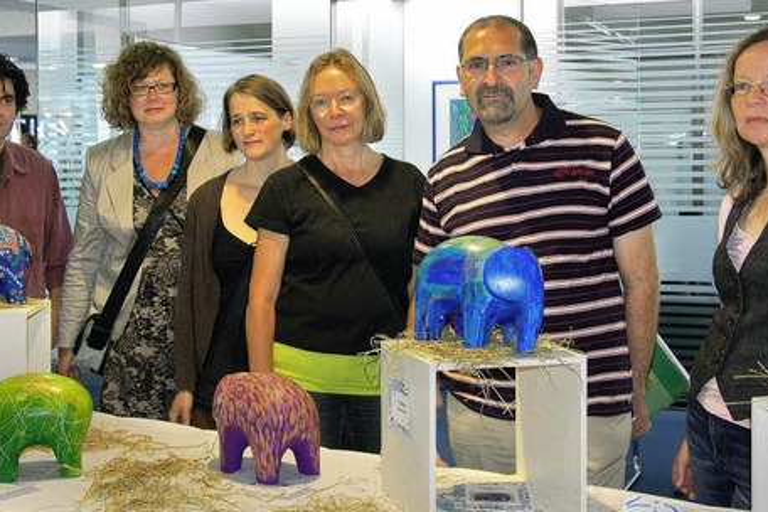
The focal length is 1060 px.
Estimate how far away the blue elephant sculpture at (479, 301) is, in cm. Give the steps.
Endpoints: (415, 294), (544, 294)
Physical span: about 23.8 cm
Apparent span = 544 - 415 = 129 px
Depth = focal length * physical span / apparent span = 1060 * 23.8 / 129 = 195.6 cm
